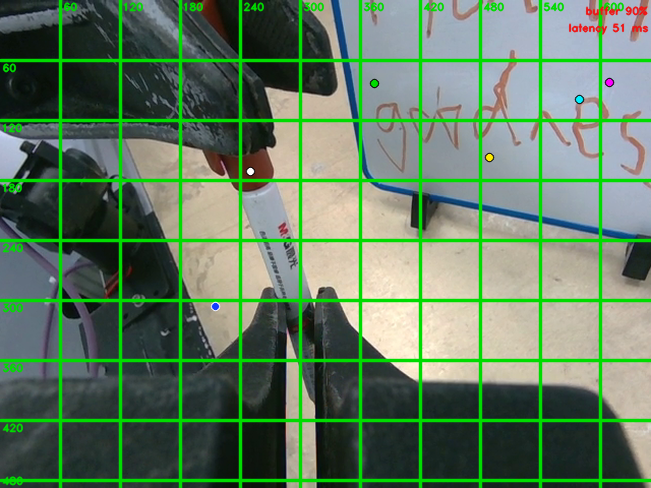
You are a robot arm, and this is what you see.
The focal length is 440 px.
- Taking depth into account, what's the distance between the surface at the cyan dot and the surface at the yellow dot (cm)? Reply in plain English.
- Close to 6.7 centimetres.
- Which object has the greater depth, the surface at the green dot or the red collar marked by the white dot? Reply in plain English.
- The surface at the green dot is further away.
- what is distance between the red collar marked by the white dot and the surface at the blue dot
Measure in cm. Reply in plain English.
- It's about 34.3 centimetres.
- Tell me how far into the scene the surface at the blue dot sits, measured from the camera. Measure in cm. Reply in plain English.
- The camera is 42.1 centimetres from the surface at the blue dot.
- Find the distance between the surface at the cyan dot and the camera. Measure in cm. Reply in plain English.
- Around 25.4 centimetres.
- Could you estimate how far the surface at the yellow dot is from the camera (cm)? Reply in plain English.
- That's 31.1 centimetres.
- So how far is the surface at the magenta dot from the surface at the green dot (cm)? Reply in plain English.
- My estimate is 14.5 centimetres.
